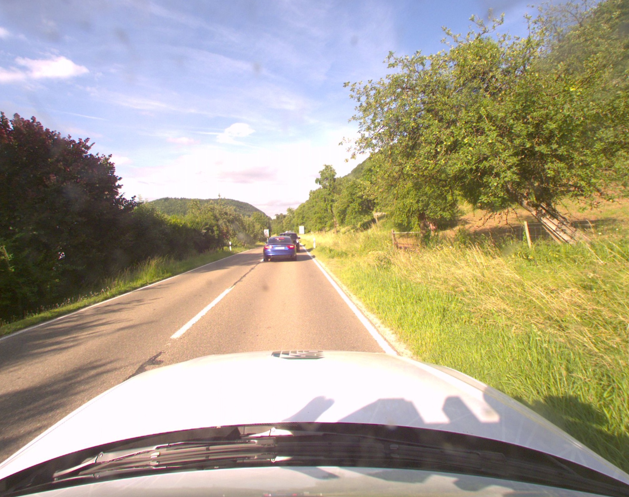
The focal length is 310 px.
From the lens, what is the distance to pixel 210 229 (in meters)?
31.5

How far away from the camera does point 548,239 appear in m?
7.58

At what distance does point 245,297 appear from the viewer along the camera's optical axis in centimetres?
751

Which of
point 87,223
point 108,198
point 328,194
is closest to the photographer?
point 87,223

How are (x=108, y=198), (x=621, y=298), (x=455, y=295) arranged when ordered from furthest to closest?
(x=108, y=198) → (x=455, y=295) → (x=621, y=298)

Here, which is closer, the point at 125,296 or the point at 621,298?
the point at 621,298

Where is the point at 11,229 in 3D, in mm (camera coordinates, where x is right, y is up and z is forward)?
(-10772, 654, 10428)

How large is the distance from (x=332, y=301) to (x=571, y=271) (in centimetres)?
433

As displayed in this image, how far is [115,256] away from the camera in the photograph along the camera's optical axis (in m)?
13.5

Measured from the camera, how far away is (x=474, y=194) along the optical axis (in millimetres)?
9342

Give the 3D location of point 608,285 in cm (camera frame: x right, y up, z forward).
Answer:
(346, -42, 402)

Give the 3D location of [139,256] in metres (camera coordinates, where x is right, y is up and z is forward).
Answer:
(-11.15, -0.48, 19.28)

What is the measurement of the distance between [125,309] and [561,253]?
9.47m

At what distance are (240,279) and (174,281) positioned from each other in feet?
8.11

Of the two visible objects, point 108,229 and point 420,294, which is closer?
point 420,294

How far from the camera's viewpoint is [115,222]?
13110 millimetres

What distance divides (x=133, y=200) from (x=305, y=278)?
9.16 metres

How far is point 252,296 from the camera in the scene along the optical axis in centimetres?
769

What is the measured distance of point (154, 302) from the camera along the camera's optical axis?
716cm

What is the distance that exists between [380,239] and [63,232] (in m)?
15.2

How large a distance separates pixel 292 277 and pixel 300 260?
7.10 meters

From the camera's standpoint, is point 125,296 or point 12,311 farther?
point 12,311

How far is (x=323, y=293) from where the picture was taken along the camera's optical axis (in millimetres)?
8021
